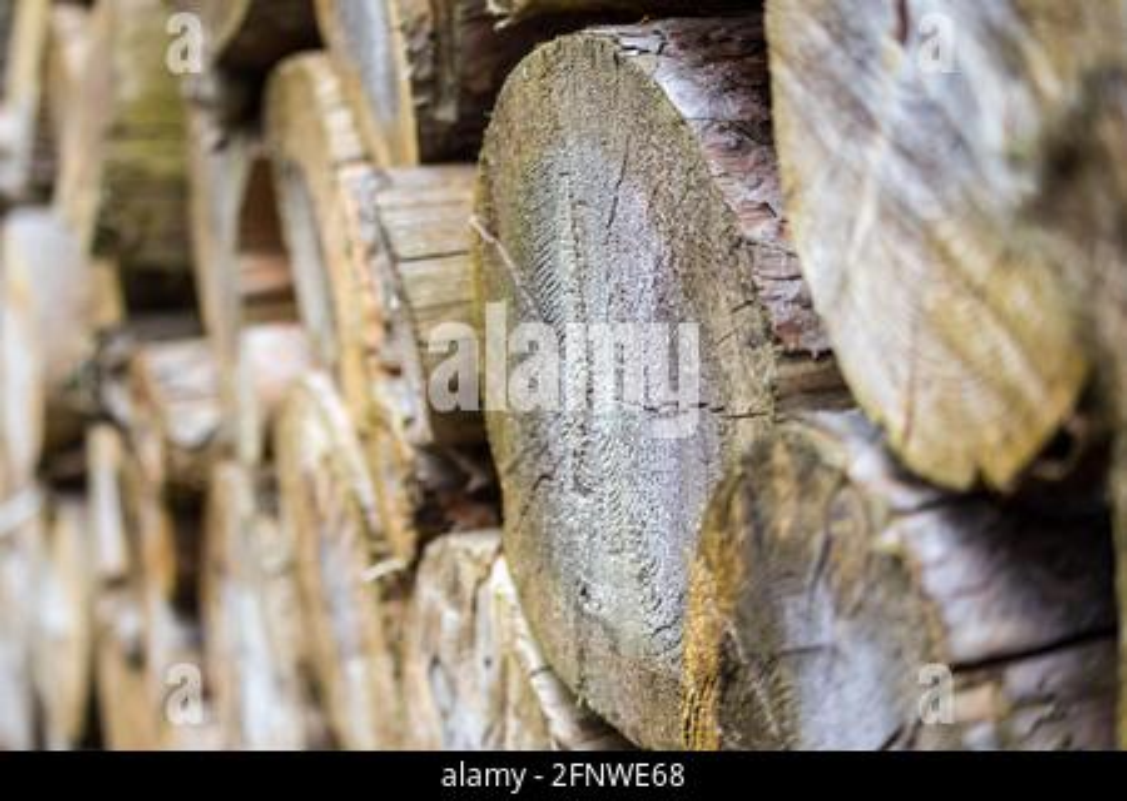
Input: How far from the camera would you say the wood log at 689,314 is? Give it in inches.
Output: 25.0 inches
